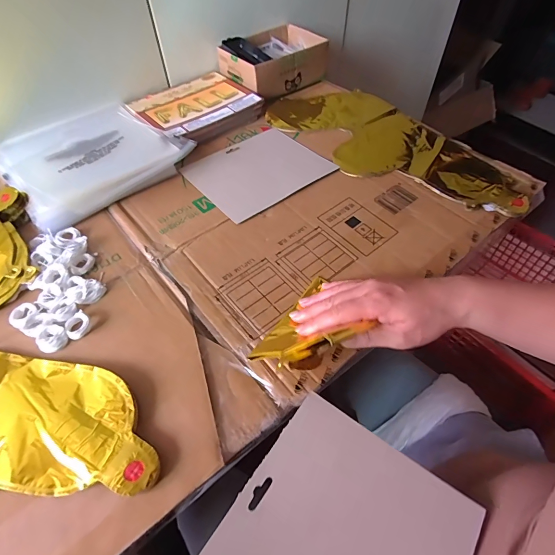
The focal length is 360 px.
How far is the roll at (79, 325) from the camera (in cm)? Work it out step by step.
Endpoints: (67, 336), (89, 317)
True size ≈ 3.0 cm
Size in pixels = √((89 - 67)² + (336 - 317)²) = 29 px
Distance = focal length · true size / size in pixels = 360 · 3.0 / 29 = 37.2 cm
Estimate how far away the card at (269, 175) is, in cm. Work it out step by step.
Endpoints: (181, 172), (337, 166)
True size ≈ 24.4 cm
Size in pixels = √((337 - 181)² + (172 - 166)²) = 156 px
Distance = focal length · true size / size in pixels = 360 · 24.4 / 156 = 56.3 cm
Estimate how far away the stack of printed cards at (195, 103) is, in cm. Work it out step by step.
Endpoints: (126, 107), (263, 100)
True size ≈ 24.8 cm
Size in pixels = √((263 - 126)² + (107 - 100)²) = 137 px
Distance = focal length · true size / size in pixels = 360 · 24.8 / 137 = 65.2 cm
